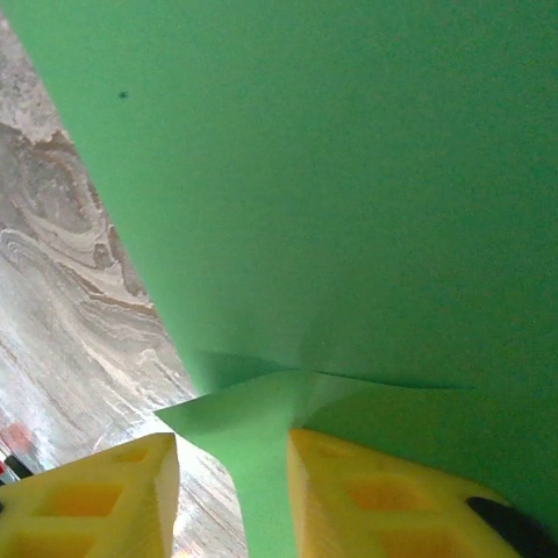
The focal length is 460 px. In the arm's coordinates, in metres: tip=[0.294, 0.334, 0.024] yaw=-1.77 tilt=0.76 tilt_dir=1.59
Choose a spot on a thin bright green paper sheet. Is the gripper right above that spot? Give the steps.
Thin bright green paper sheet: at (533, 448)
Spot straight below the gripper: (239, 447)
Offset right in the picture ≈ 0.043 m
Offset up in the picture ≈ 0.031 m
Picture right, in the arm's axes = (cos(yaw), sin(yaw)) = (cos(-1.77), sin(-1.77)) = (-0.198, -0.980)
Picture up, in the arm's axes = (-sin(yaw), cos(yaw)) = (0.980, -0.198)
Move = offset right × picture right + offset up × picture up = 0.043 × (-0.198, -0.980) + 0.031 × (0.980, -0.198) = (0.022, -0.048) m
Target = tip + move = (0.294, 0.334) + (0.022, -0.048) = (0.316, 0.286) m
Distance to move = √(0.022² + (-0.048)²) = 0.053 m
Lined up (within 0.02 m)? 0.053 ≥ 0.02, so no
